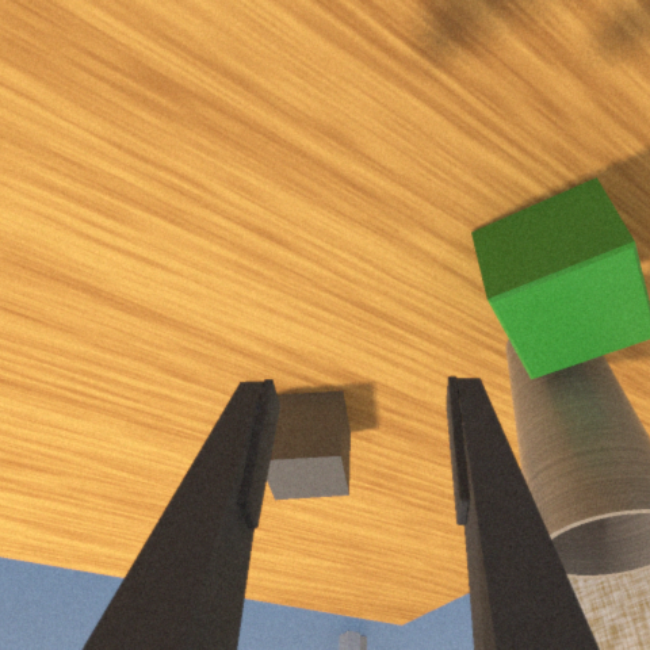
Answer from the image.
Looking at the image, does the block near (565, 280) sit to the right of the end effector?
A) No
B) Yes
B
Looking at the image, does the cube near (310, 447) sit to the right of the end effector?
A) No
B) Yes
A
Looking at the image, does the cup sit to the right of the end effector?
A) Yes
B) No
A
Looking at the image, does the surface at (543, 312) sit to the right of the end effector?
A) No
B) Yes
B
